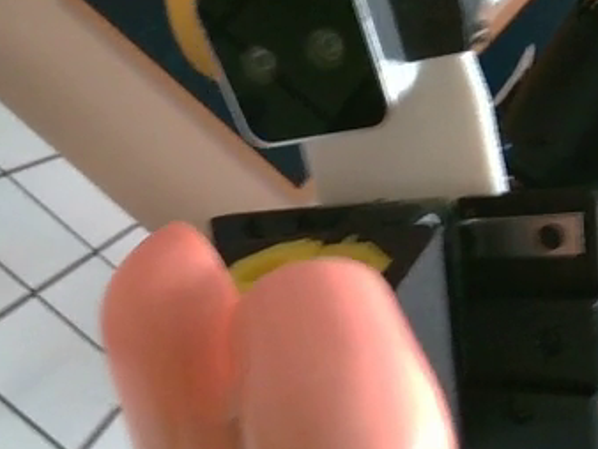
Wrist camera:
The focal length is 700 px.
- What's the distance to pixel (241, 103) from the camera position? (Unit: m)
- 0.176 metres
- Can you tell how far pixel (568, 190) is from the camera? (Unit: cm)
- 15.8 centimetres
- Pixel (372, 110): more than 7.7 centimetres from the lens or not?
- yes
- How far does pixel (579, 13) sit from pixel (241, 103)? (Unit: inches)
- 4.4 inches
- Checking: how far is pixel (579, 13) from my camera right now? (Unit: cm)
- 21.8 centimetres
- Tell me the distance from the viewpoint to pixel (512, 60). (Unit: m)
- 0.651 metres
